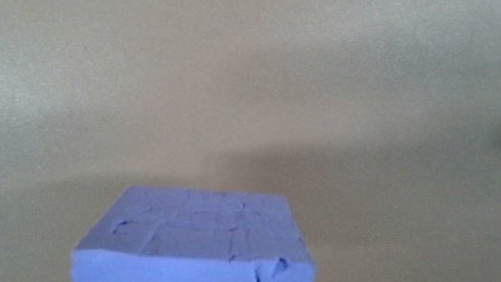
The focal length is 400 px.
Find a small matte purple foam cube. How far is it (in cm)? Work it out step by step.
Location: (177, 260)
Edge pixels: (72, 271), (307, 249)
Size in pixels = sqrt((307 - 72)^2 + (271 - 249)^2) = 236 px
Real size ≈ 6.3 cm
Depth = focal length * real size / size in pixels = 400 * 6.3 / 236 = 10.7 cm
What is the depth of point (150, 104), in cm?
23.0
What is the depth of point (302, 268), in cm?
10.3
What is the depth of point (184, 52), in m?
0.226
